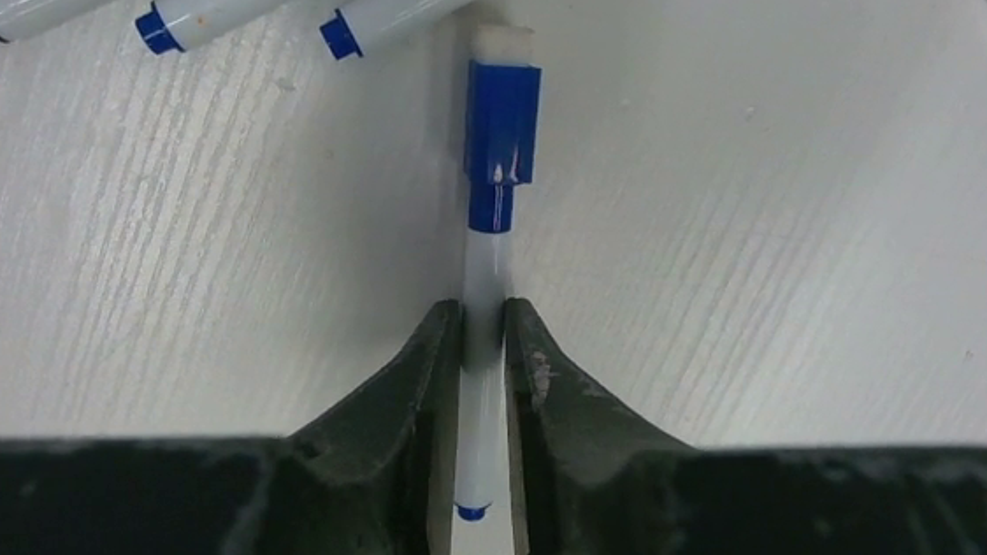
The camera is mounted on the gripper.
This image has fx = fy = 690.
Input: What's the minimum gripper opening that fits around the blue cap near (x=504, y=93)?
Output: roughly 1.4 cm
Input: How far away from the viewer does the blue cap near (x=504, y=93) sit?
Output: roughly 13.0 cm
